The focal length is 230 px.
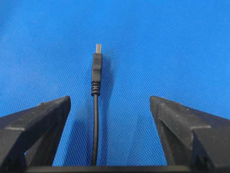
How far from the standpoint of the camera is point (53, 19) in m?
0.236

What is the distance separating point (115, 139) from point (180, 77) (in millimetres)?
77

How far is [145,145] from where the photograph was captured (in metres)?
0.164

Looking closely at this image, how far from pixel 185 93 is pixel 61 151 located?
0.104 m

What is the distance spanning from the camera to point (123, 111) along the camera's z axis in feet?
0.585

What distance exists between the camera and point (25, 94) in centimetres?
18.6

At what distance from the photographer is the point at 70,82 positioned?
19.4 centimetres

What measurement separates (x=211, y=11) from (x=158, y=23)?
0.057 metres

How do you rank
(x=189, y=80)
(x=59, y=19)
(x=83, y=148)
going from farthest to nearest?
(x=59, y=19) > (x=189, y=80) > (x=83, y=148)

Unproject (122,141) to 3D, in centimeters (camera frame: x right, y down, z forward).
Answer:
(0.6, 3.6, 16.5)

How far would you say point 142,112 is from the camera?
17.8 centimetres

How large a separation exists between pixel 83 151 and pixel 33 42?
11.9 cm

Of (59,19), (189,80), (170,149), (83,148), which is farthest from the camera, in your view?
(59,19)

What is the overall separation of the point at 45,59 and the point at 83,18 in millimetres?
61

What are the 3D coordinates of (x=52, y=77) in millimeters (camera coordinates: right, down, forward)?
(-52, -11, 197)

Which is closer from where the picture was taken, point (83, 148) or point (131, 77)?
point (83, 148)

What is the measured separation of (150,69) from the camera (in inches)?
7.85

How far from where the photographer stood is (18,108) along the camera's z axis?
17.9 cm

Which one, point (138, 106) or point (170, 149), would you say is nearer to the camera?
point (170, 149)

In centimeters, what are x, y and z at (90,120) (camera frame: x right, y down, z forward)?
(-1.7, 2.2, 17.3)

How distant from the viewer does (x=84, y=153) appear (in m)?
0.159

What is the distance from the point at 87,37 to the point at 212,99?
12.4 centimetres
